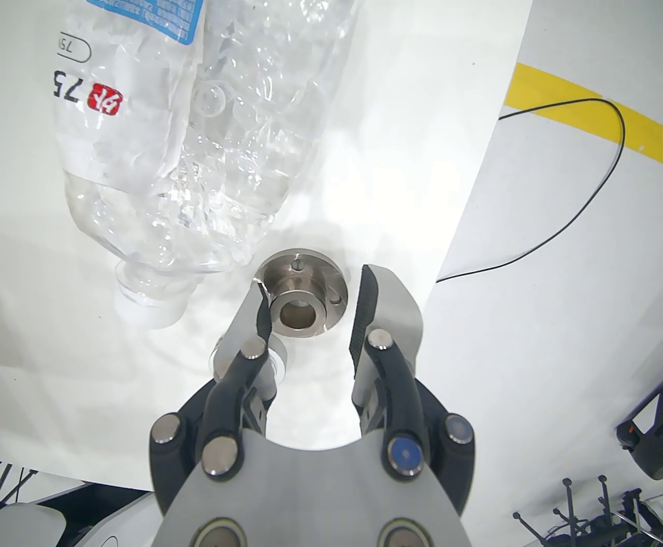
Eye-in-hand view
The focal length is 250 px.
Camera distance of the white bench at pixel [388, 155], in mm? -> approximately 113 millimeters
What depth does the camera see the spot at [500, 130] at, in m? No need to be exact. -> approximately 0.59 meters
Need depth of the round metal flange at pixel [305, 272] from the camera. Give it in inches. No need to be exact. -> approximately 5 inches
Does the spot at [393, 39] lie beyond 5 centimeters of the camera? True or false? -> true
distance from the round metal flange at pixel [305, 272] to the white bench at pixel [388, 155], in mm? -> approximately 67 millimeters
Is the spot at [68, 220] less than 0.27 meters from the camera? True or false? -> true
